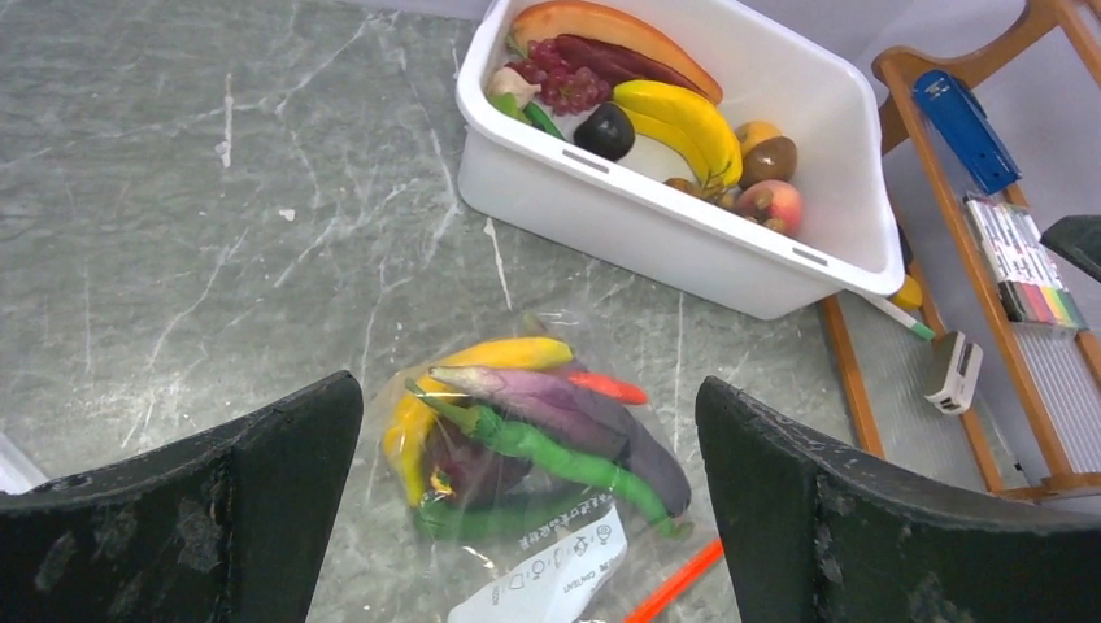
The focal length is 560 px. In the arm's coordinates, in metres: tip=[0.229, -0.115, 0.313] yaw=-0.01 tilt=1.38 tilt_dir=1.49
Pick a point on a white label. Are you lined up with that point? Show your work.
White label: pixel (544, 591)
Spot straight below the gripper: (391, 520)
Gap right in the image ≈ 0.102 m
Gap up in the image ≈ -0.045 m
Image right, in the arm's axes = (cos(yaw), sin(yaw)) = (cos(-0.01), sin(-0.01)) = (1.000, -0.010)
Image up, in the arm's axes = (-sin(yaw), cos(yaw)) = (0.010, 1.000)
Move = gap right × image right + gap up × image up = 0.102 × (1.000, -0.010) + (-0.045) × (0.010, 1.000) = (0.102, -0.046) m
Goal = tip + move = (0.229, -0.115) + (0.102, -0.046) = (0.331, -0.161) m
Length of the move = √(0.102² + (-0.046)²) = 0.112 m
Lined up (within 0.02 m)? 0.112 ≥ 0.02, so no
